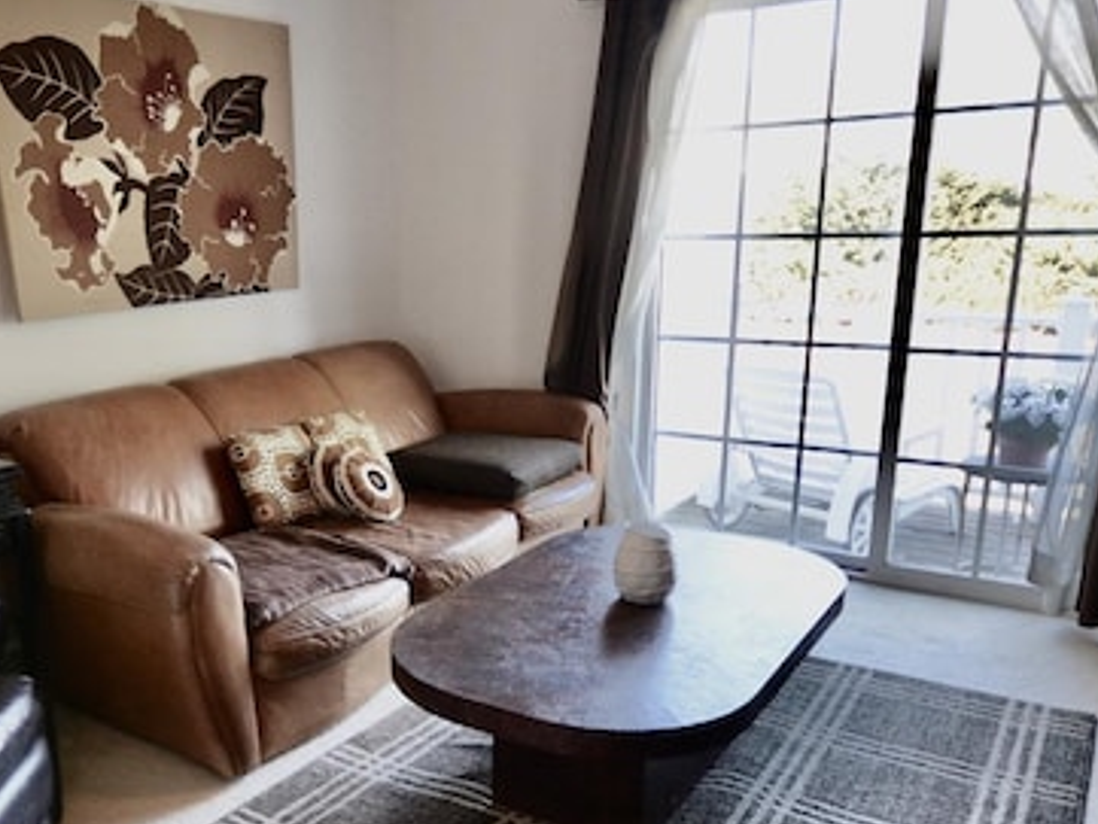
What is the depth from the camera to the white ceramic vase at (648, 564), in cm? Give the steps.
Edges: (645, 522), (645, 607)
Real span across the view ≈ 21.0 cm
Span in pixels = 607 - 522 = 85 px
Focal length ≈ 1030 px
Distance from the camera = focal length * real span / span in pixels = 1030 * 21.0 / 85 = 254.5 cm
